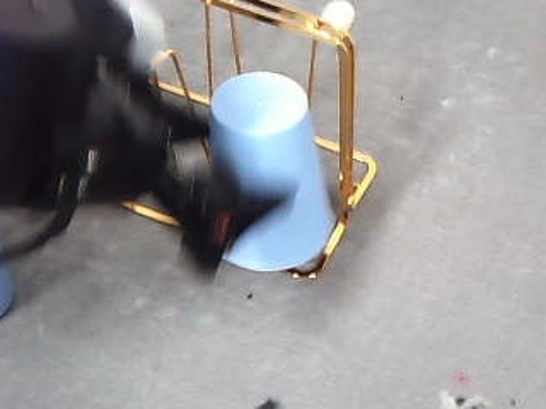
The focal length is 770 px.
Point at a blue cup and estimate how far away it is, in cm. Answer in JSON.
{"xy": [263, 128], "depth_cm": 43.5}
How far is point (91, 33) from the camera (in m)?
0.341
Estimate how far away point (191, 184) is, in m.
0.412
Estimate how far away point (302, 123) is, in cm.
45.1
